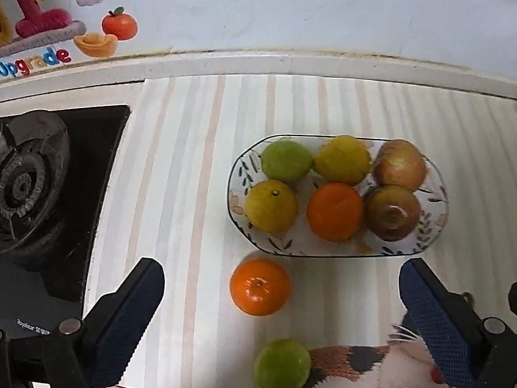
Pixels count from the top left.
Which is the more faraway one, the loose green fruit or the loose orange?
the loose orange
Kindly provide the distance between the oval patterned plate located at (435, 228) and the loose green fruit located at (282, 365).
0.241 m
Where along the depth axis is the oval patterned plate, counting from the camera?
0.349 m
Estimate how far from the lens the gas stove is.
0.369 m
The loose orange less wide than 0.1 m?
yes
